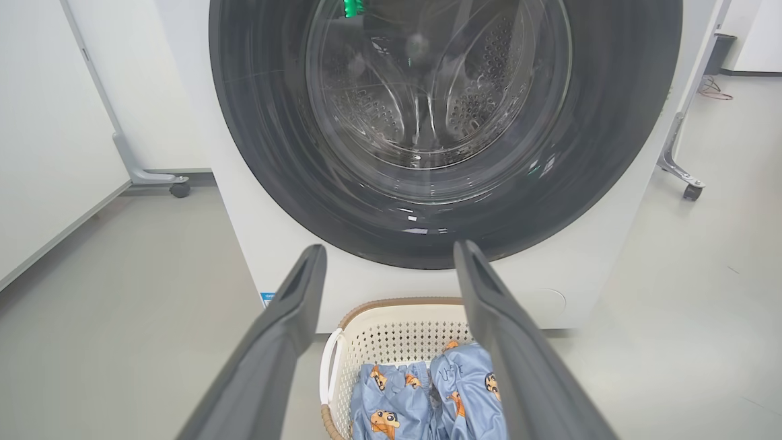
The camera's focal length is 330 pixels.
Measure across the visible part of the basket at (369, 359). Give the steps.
Real size ~ 24.4 cm
Endpoints: (320, 399), (448, 296)
Apparent size = sqrt((448 - 320)**2 + (399 - 296)**2) = 164 px
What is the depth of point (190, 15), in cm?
33.1
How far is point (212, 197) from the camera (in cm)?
110.1
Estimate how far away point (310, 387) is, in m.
0.56
